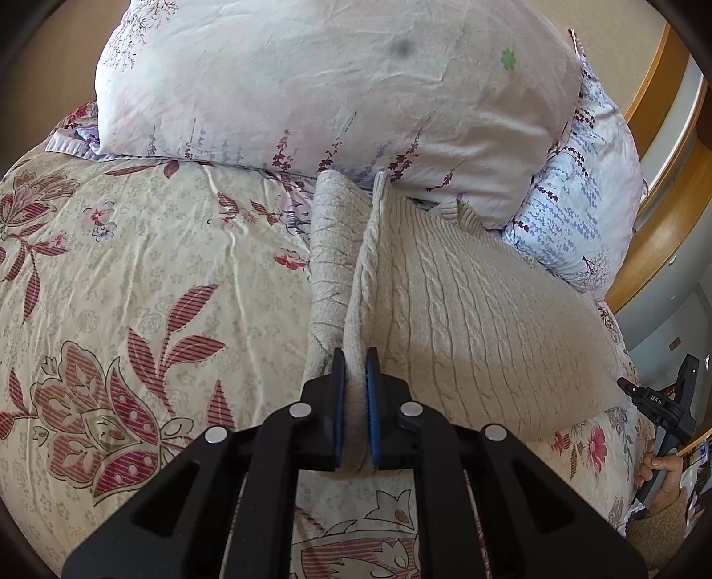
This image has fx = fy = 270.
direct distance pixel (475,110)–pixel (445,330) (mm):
186
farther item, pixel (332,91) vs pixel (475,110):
pixel (475,110)
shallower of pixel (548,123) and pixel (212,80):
pixel (212,80)
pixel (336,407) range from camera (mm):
82
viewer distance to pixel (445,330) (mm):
153
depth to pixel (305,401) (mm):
86
